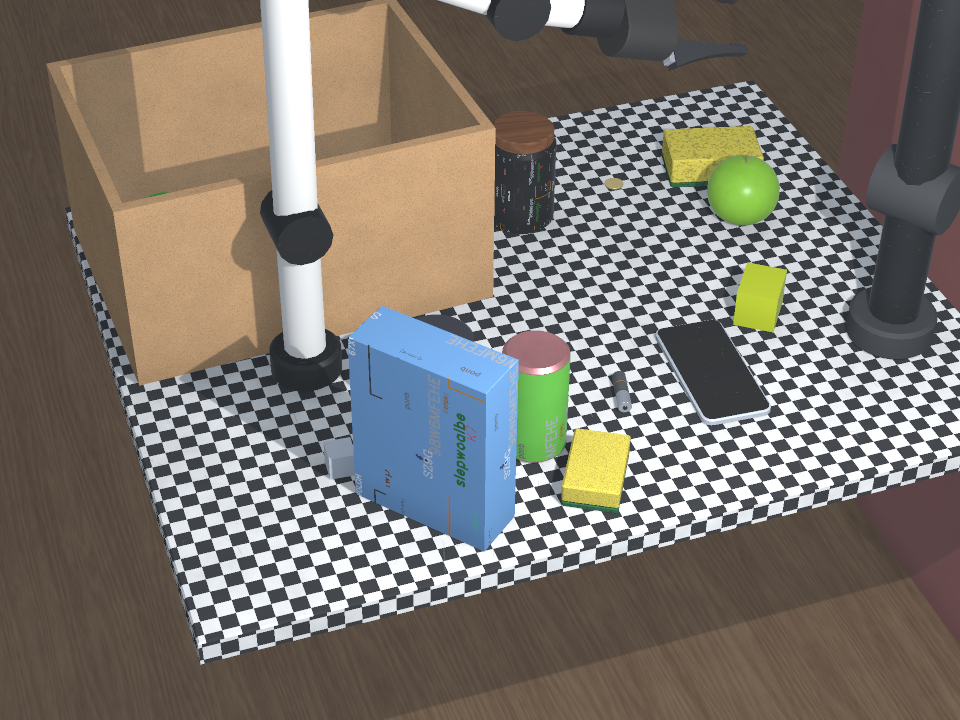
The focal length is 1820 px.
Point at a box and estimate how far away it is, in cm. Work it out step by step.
Location: (434, 426)
Edges: (352, 426), (516, 431)
Size in the image = sqrt((516 - 352)^2 + (431 - 426)^2) = 164 px
True size: about 16.0 cm
Depth = focal length * true size / size in the image = 1820 * 16.0 / 164 = 177.6 cm
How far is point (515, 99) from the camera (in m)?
3.559
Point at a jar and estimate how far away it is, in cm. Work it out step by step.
Location: (524, 172)
Edges: (524, 111), (526, 233)
Size in the image = sqrt((526 - 524)^2 + (233 - 111)^2) = 122 px
True size: about 13.9 cm
Depth = focal length * true size / size in the image = 1820 * 13.9 / 122 = 207.4 cm
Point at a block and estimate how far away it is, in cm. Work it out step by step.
Location: (339, 458)
Edges: (336, 439), (342, 476)
Size in the image = sqrt((342 - 336)^2 + (476 - 439)^2) = 37 px
True size: about 3.7 cm
Depth = focal length * true size / size in the image = 1820 * 3.7 / 37 = 182.0 cm
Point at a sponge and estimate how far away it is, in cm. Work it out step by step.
Location: (704, 152)
Edges: (662, 158), (762, 154)
Size in the image = sqrt((762 - 662)^2 + (158 - 154)^2) = 100 px
True size: about 11.9 cm
Depth = focal length * true size / size in the image = 1820 * 11.9 / 100 = 216.6 cm
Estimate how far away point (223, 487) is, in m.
1.775
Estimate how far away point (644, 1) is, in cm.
173.8
